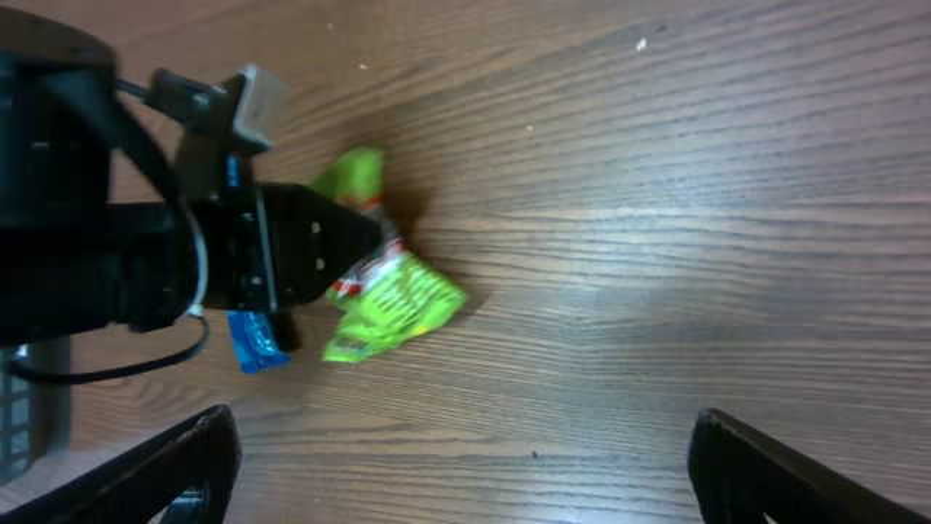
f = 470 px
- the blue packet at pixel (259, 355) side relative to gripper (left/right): left
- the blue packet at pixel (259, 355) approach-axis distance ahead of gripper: 26.7 centimetres
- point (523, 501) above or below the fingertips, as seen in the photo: below
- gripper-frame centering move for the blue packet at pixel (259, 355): left by 17.9 centimetres / down by 17.7 centimetres
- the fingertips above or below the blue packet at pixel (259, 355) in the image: below
